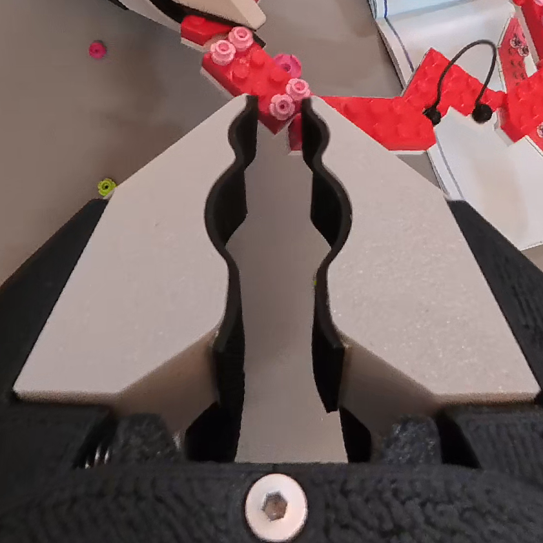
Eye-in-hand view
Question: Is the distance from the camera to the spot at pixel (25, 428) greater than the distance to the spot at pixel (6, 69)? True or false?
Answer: false

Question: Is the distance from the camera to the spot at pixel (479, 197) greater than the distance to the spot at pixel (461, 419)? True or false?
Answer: true

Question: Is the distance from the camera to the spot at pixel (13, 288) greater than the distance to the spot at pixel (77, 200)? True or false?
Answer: false

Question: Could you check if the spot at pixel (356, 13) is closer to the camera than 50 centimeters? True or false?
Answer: true

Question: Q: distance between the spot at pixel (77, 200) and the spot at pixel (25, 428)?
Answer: The straight-line distance between the spot at pixel (77, 200) and the spot at pixel (25, 428) is 17.8 centimeters.

